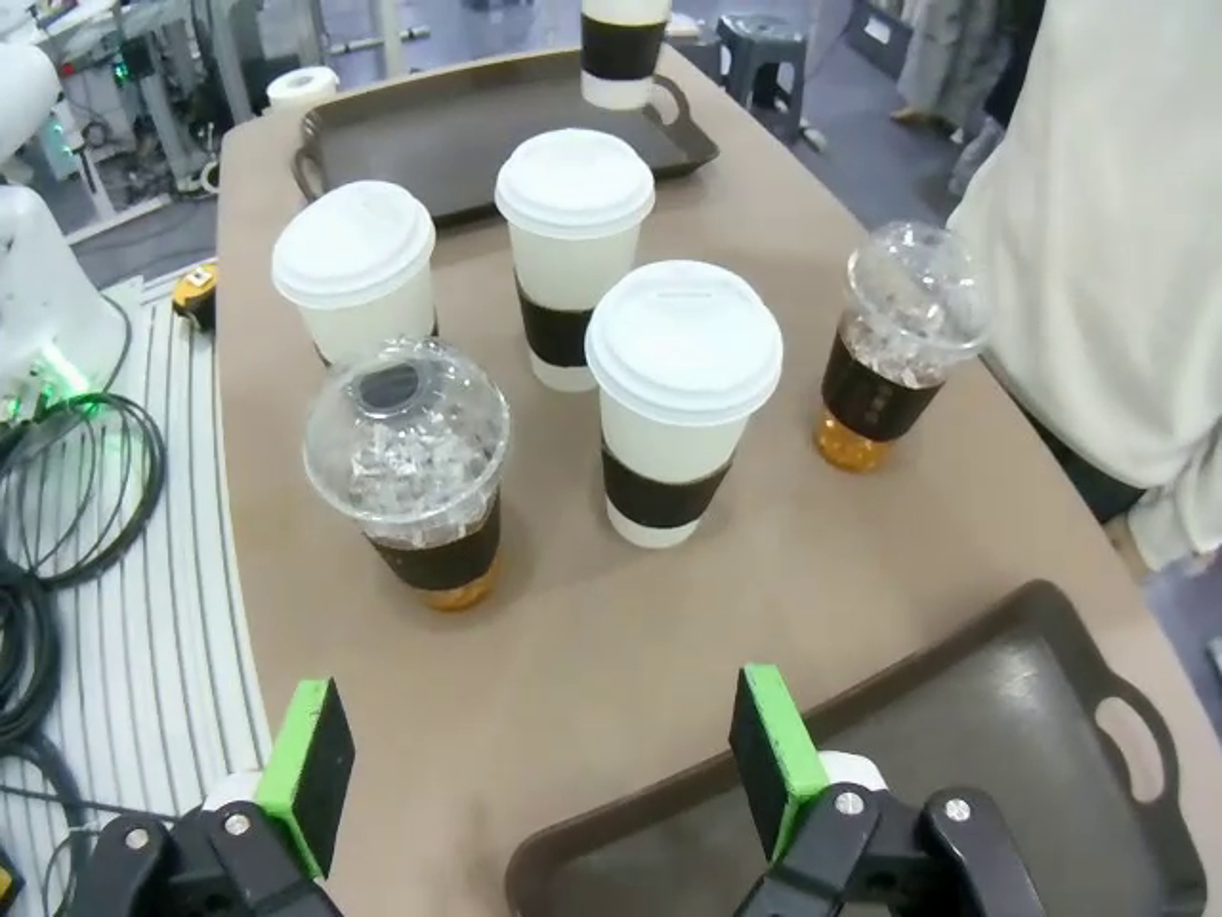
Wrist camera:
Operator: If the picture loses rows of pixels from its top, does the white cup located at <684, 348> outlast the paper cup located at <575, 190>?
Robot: yes
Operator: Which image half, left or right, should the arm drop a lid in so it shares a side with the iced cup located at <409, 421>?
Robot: left
